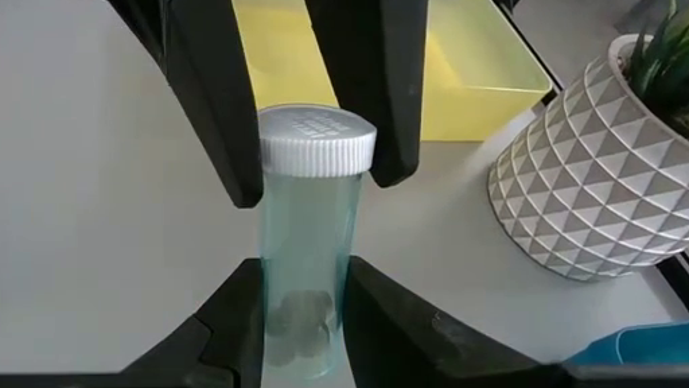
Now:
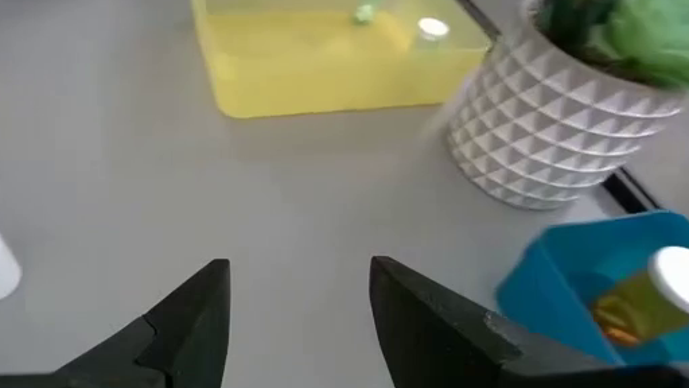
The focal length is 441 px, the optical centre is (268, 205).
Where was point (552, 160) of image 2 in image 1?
[618, 237]
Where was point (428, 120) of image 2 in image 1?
[467, 159]
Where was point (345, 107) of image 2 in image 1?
hidden
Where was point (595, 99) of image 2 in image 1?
out of view
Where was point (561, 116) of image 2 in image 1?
[645, 192]
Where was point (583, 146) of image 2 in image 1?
[660, 227]
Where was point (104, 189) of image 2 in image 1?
[95, 215]
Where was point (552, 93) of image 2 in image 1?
[640, 165]
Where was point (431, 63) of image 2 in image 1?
[484, 101]
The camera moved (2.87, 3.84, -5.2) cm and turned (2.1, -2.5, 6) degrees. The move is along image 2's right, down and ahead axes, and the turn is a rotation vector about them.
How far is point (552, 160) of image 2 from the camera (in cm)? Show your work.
Match in image 1: (618, 237)
Lens distortion: small
Without the rotation = (618, 237) rotated by (-2.1, 2.5, -6) degrees = (654, 215)
Shift in x = 654 - 552 = 102 px
Pixels from centre = 654 - 268 = 386 px
Depth = (focal length * move right - pixels from centre * move ahead) / shift = (441 * 2.87 - 386 * (-5.2)) / 102 = (1265.67 - (-2007.2)) / 102 = 3272.87 / 102 = 32.1 cm
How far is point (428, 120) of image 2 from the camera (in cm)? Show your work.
Match in image 1: (467, 159)
Lens distortion: small
Without the rotation = (467, 159) rotated by (-2.1, 2.5, -6) degrees = (485, 153)
Shift in x = 485 - 428 = 57 px
Pixels from centre = 485 - 268 = 217 px
Depth = (focal length * move right - pixels from centre * move ahead) / shift = (441 * 2.87 - 217 * (-5.2)) / 57 = (1265.67 - (-1128.4)) / 57 = 2394.07 / 57 = 42.0 cm
